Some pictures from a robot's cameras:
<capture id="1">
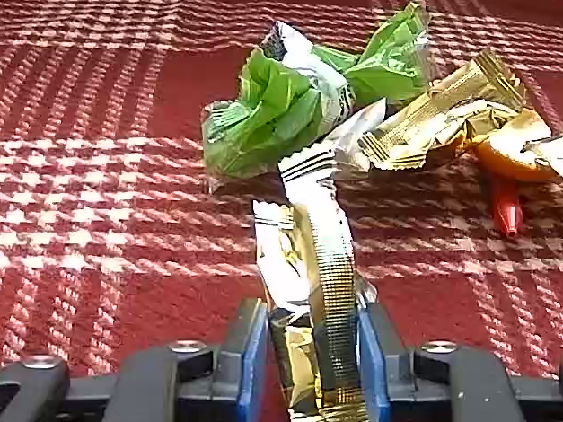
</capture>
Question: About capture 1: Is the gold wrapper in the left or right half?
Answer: right

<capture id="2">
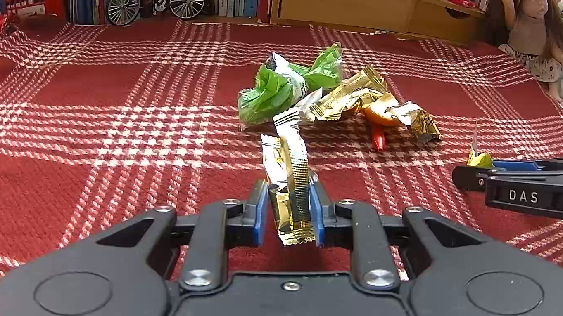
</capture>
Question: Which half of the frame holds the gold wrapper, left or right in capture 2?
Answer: right

